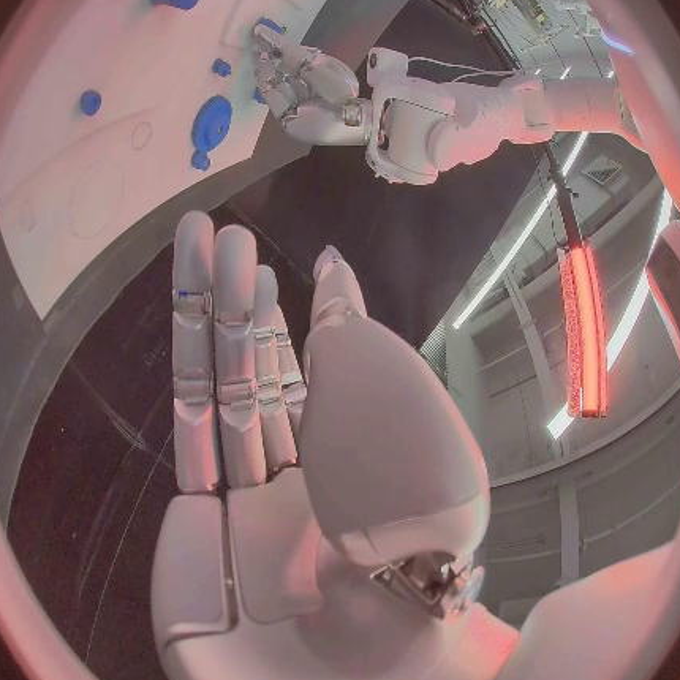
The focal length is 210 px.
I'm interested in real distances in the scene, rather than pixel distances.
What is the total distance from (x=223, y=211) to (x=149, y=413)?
690 mm

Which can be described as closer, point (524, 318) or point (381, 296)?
point (381, 296)

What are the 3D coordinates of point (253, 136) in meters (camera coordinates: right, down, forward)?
(-0.152, -0.288, 0.295)

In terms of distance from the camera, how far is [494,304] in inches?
96.17

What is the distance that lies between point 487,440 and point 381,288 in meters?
2.025

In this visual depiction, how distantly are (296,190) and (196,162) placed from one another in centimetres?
80.2

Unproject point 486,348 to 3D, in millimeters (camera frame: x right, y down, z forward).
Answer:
(1985, 101, 2512)

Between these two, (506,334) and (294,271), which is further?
(506,334)

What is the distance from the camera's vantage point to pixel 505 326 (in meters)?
2.382

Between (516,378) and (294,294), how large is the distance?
8.983ft

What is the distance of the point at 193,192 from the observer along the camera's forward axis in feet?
0.813

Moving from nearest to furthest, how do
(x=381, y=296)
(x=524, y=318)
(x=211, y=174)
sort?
(x=211, y=174) → (x=381, y=296) → (x=524, y=318)

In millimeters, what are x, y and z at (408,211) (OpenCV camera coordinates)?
(355, -530, 991)

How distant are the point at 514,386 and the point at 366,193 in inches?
100.05

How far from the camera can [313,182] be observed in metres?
0.883

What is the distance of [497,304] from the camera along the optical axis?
94.66 inches

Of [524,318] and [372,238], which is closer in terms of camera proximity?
[372,238]

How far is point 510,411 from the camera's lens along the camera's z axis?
6.553 feet

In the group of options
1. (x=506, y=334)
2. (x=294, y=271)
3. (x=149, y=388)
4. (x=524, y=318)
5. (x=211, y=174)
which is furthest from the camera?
(x=506, y=334)

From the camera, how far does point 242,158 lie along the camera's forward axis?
314 millimetres

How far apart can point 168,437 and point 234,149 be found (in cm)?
68.4

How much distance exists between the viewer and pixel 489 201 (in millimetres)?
967

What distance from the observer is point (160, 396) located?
541 millimetres
